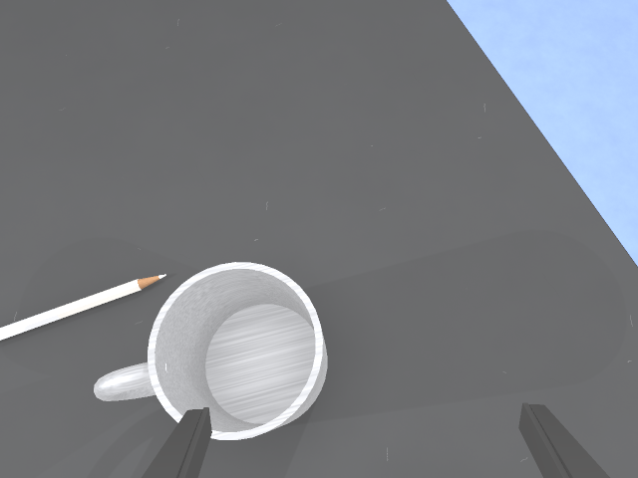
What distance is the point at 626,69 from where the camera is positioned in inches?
53.76

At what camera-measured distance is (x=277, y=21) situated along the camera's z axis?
14.29 inches

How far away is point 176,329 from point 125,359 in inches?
3.22

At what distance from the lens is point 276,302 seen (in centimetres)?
28.1

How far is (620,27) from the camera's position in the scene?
4.635 feet

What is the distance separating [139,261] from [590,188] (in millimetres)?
1265

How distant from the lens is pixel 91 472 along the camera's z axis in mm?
269

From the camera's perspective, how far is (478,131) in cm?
32.7

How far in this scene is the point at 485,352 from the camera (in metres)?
0.280

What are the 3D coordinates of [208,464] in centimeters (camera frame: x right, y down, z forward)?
(-6.0, 12.3, 26.8)

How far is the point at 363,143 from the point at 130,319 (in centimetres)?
18.5

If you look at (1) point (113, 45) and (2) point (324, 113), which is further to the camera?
(1) point (113, 45)

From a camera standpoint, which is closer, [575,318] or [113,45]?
[575,318]

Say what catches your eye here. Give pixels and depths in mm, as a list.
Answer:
- mug (230,352): 283 mm
- pencil (55,314): 291 mm

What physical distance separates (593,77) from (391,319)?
1403mm

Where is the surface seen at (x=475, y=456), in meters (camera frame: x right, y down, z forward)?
(0.086, 0.120, 0.263)

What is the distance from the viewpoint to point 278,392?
0.899 feet
